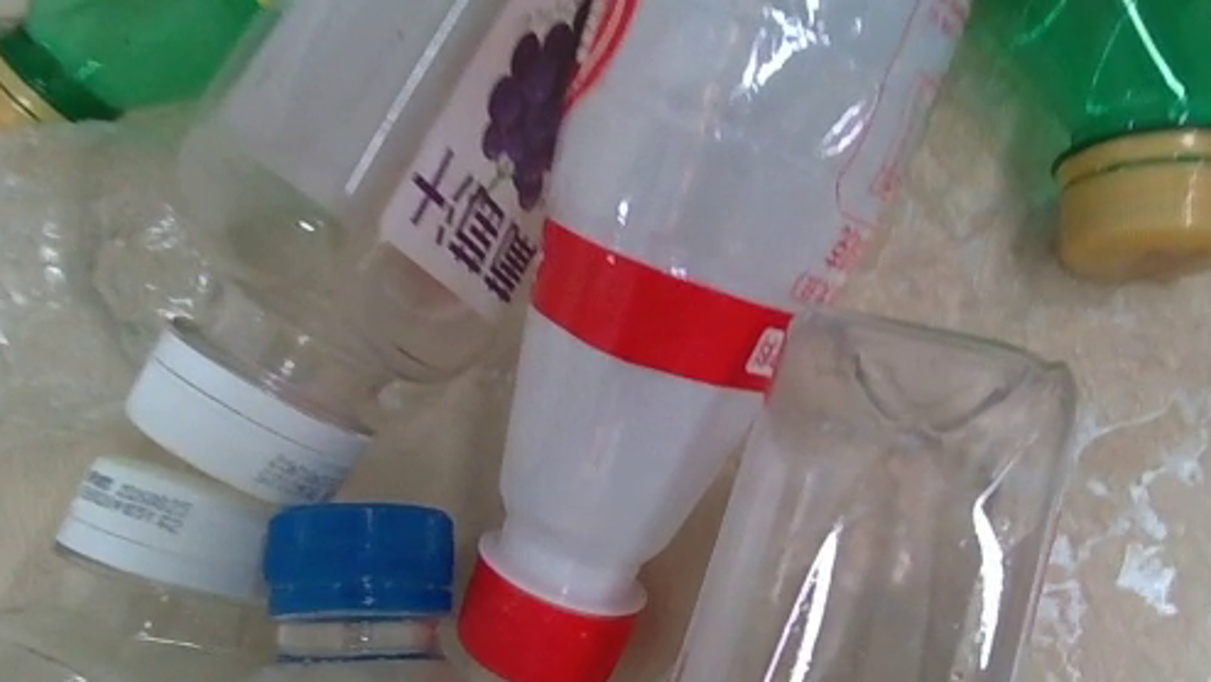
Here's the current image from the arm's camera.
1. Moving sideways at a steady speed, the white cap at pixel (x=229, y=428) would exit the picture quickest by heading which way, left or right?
left
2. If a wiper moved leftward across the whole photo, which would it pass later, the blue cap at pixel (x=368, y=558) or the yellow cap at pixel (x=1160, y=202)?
the blue cap
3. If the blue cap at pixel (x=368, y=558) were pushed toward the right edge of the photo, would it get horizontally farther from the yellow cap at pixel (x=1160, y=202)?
no
